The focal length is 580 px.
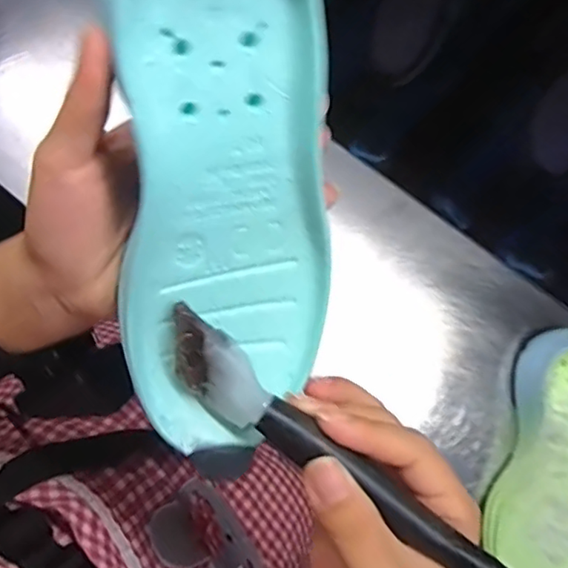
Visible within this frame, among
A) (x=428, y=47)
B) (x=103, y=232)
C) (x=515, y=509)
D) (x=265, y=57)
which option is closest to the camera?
(x=265, y=57)

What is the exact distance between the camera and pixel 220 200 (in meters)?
0.22

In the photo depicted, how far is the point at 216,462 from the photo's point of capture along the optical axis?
253mm

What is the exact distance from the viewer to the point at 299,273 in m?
0.25

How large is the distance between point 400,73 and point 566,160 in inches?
7.45

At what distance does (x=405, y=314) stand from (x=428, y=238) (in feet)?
0.25

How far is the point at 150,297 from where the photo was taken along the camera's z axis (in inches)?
9.17

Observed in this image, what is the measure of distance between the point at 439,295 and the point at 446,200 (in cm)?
12.3

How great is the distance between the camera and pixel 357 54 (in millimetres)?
626

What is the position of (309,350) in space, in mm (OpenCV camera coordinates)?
(9, 26, 258)

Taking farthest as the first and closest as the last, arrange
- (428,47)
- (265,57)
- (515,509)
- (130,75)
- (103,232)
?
1. (428,47)
2. (515,509)
3. (103,232)
4. (265,57)
5. (130,75)

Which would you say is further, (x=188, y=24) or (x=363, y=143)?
(x=363, y=143)

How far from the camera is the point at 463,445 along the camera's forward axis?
0.54 metres

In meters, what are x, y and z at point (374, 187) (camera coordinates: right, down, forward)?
(0.083, -0.095, 0.558)

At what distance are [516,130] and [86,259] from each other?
0.54 m

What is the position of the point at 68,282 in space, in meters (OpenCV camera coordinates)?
(-0.088, -0.001, 0.229)

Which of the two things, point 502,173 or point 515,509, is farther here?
point 502,173

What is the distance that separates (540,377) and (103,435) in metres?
0.35

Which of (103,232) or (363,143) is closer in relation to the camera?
(103,232)

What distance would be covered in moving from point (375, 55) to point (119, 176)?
474 millimetres

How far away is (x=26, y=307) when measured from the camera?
243 millimetres

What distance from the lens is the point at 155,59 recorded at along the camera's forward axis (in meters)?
0.19

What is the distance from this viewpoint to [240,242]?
237mm
